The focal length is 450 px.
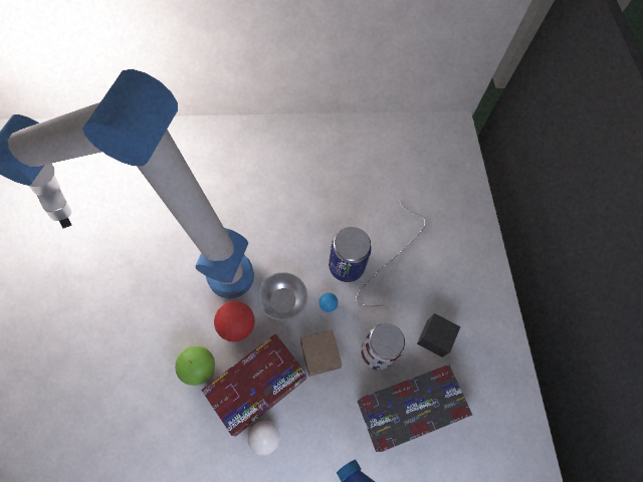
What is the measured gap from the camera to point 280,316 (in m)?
0.907

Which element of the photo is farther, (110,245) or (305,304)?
(110,245)

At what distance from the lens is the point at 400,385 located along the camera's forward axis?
0.806 m

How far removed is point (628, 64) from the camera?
0.716m

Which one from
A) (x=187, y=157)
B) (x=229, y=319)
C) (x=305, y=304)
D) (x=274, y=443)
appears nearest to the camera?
(x=274, y=443)

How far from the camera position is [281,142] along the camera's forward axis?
1103 millimetres

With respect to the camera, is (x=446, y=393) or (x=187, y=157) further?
(x=187, y=157)

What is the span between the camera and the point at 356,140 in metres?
1.114

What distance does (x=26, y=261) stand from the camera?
94.7cm

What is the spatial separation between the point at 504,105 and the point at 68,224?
102.6cm

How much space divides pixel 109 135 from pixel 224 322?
0.449 m

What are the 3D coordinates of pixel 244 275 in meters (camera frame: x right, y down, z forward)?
(-0.157, 0.071, 0.917)

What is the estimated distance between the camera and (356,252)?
85.7cm

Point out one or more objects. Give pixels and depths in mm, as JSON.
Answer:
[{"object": "box", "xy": [413, 408], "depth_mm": 790}, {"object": "bowl", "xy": [282, 296], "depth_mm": 934}, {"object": "ball", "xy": [263, 438], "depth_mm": 771}]

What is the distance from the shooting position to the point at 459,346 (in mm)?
909

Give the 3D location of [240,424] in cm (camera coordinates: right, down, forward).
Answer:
(-13.9, 31.6, 77.4)

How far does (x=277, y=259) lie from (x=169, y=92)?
0.512 m

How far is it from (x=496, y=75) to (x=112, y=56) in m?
1.993
